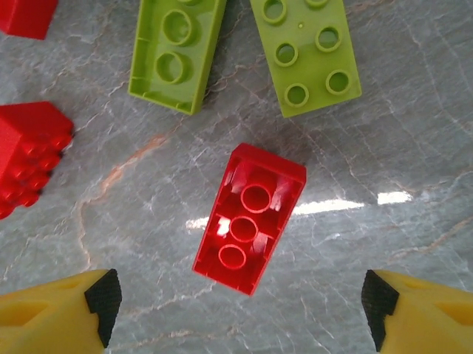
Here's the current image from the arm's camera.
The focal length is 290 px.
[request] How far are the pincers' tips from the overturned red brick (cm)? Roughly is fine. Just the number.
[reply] 4
